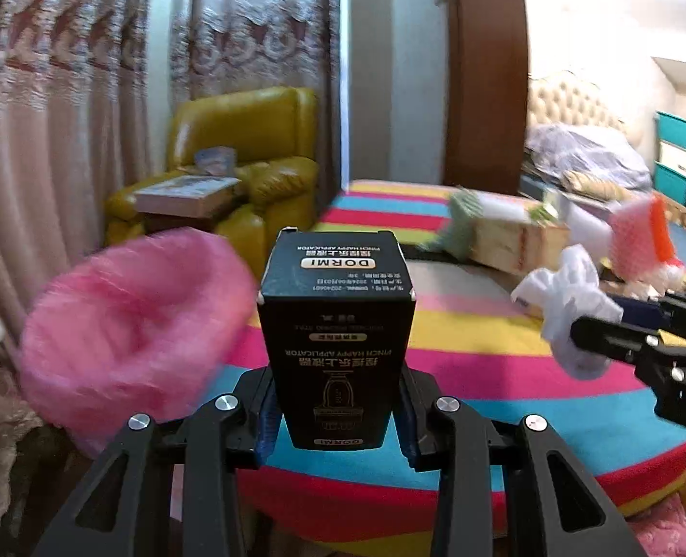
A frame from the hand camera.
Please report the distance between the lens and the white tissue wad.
0.124 m
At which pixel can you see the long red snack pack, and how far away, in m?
I can't see the long red snack pack here.
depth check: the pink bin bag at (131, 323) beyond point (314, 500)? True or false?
true
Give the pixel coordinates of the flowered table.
I can't see the flowered table here.
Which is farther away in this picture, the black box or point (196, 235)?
point (196, 235)
